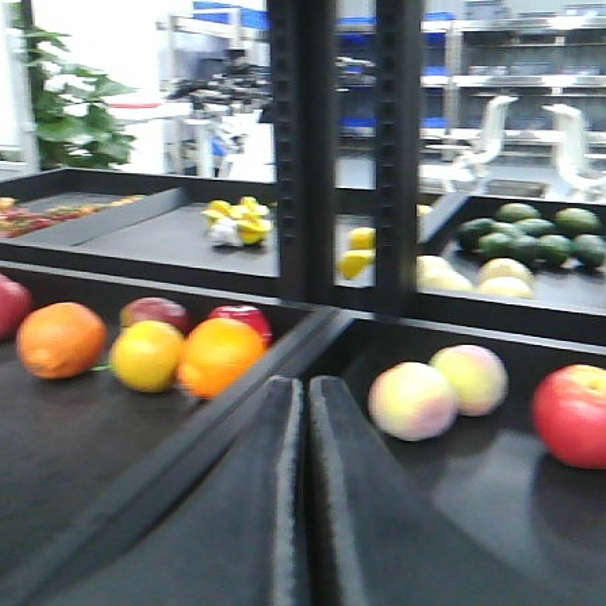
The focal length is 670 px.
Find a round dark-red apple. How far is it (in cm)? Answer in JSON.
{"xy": [591, 413], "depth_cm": 59.8}
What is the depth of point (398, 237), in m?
0.80
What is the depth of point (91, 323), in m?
0.81
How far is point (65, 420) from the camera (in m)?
0.72
